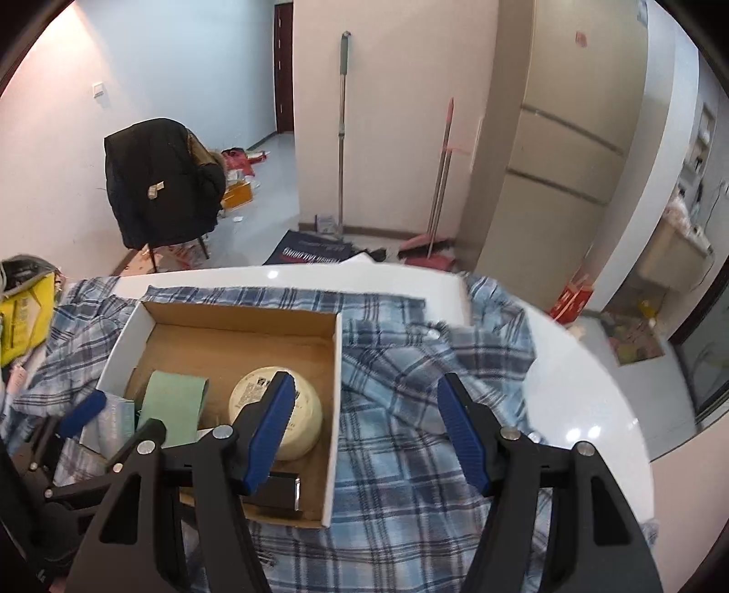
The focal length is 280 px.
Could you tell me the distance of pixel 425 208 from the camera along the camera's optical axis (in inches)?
57.73

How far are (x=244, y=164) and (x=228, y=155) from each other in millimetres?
210

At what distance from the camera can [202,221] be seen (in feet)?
3.896

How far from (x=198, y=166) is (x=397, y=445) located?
136.5cm

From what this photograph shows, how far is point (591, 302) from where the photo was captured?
1.250 metres

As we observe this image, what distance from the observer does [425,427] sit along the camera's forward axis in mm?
219

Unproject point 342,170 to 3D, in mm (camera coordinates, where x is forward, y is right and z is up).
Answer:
(1357, -107, 705)

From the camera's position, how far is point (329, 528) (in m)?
0.161

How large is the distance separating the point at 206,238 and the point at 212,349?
1729 millimetres

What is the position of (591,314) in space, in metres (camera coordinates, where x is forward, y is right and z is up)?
(1.300, 1.406, -0.057)

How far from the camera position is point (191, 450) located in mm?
64

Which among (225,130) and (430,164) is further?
(225,130)

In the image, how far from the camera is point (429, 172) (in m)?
1.315

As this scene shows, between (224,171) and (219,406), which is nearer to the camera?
(219,406)

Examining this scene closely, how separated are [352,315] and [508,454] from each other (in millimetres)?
251

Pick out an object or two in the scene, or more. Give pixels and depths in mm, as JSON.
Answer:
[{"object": "plaid cloth", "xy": [400, 479], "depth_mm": 192}]

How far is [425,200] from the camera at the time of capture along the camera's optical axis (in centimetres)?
143.5

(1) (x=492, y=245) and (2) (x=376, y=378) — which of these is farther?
(1) (x=492, y=245)
